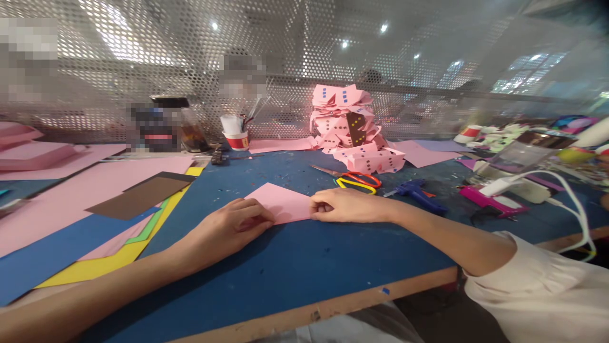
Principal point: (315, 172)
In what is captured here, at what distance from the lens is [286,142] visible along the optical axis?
56.4 centimetres

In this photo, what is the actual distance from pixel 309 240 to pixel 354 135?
36.4 cm

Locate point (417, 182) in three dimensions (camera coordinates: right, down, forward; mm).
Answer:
(251, 32, 368)

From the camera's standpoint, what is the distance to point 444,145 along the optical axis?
67.7cm

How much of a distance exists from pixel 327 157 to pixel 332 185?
0.544 ft

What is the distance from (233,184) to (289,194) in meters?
0.134

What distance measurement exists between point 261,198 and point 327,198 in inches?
5.89

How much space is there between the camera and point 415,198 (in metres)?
0.329

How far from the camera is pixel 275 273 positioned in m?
0.192

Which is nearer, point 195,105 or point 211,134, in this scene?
point 195,105

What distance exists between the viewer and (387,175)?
0.428 metres

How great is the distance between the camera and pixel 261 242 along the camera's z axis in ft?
0.741

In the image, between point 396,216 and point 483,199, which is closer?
point 396,216

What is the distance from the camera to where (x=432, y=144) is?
2.250ft

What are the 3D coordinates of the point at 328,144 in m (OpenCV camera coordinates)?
(0.043, -0.123, 0.504)

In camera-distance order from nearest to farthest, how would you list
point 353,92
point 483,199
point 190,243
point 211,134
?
1. point 190,243
2. point 483,199
3. point 353,92
4. point 211,134

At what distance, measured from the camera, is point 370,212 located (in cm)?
20.3

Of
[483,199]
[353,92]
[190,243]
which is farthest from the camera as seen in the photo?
[353,92]

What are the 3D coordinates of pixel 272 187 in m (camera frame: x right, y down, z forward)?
(-0.101, 0.045, 0.342)

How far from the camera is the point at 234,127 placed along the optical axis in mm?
428

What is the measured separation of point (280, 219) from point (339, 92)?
0.453 metres

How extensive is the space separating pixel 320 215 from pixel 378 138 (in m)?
0.429
